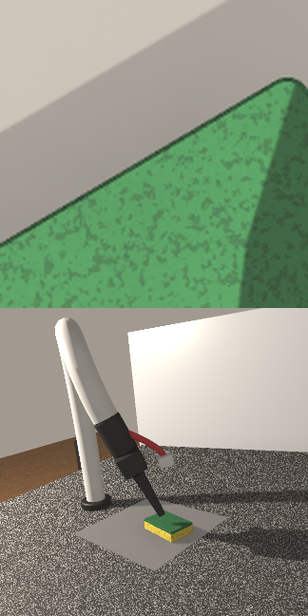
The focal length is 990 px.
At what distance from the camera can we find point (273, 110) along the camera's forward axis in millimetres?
146

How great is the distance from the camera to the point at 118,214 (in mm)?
146

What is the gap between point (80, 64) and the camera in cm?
18.1

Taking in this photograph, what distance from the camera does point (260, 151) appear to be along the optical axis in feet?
0.476

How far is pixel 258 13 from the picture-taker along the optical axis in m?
0.179

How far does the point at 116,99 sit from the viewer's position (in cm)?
17.9
